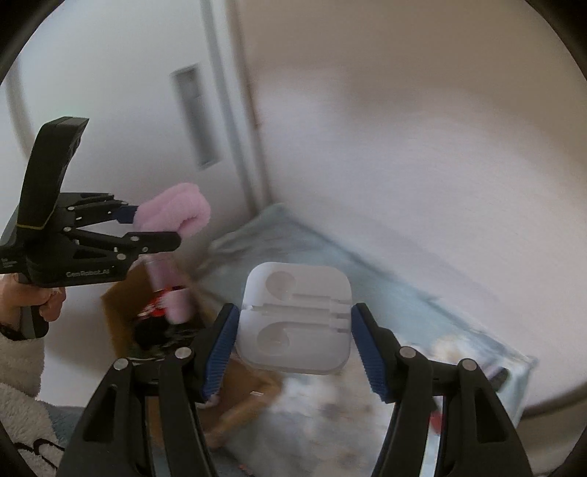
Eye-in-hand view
<question>How far away does the open cardboard box seen at [121, 312] sit from the point where this was shot (metres)?</question>
<answer>It's 0.362 metres away.</answer>
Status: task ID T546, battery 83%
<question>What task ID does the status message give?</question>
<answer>The task ID is T546.</answer>
<question>Any idea how far the open cardboard box seen at [121, 312] is from the translucent white earphone case seen at [297, 319] (metres)?</question>
<answer>That's roughly 0.452 metres.</answer>
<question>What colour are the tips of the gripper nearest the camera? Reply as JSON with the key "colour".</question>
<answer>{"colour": "blue"}</answer>
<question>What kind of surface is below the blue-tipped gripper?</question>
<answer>A grey-blue surface with pale patterns</answer>
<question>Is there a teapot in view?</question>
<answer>No, there isn't.</answer>
